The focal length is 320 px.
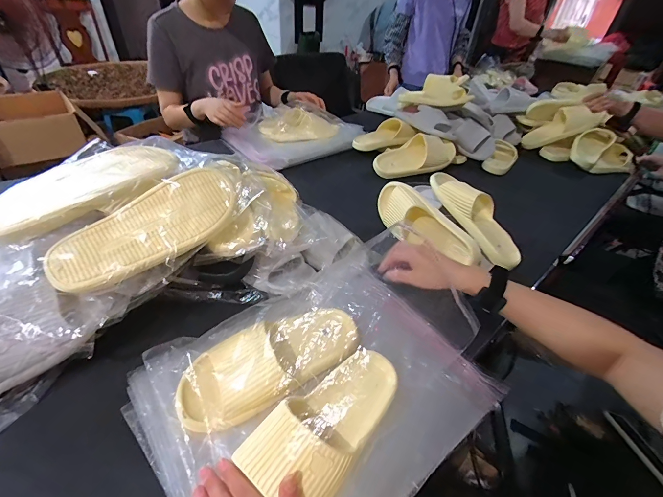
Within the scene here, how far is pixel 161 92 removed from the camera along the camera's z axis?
1071mm

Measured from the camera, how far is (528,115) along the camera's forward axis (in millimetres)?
1172

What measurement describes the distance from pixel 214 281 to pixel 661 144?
1.592 metres

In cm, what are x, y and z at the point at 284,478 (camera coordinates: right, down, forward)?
(-4.5, 21.8, 30.1)

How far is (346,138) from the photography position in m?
1.079

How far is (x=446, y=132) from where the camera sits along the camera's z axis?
100.2 centimetres

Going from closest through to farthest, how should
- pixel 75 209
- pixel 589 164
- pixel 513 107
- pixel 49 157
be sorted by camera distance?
pixel 75 209
pixel 589 164
pixel 513 107
pixel 49 157

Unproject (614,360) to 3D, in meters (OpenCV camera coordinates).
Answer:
(0.330, 0.130, 0.369)

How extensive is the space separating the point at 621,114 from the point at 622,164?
0.580ft

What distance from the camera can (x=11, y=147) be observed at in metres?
1.543

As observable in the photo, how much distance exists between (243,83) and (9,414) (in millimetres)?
1153

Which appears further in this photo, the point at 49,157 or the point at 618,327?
the point at 49,157

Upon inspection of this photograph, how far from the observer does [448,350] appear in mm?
474

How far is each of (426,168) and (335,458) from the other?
2.674ft

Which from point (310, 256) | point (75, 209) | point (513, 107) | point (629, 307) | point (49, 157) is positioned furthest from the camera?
point (49, 157)

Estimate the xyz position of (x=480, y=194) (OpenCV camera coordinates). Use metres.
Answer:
(0.320, -0.115, 0.679)

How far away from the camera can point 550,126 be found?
112.2cm

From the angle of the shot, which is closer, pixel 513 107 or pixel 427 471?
pixel 427 471

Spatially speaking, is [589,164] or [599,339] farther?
[589,164]

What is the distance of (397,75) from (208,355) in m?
1.823

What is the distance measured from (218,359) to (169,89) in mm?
1068

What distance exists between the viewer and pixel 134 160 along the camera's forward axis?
48.3 centimetres

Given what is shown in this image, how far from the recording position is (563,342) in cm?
39.9
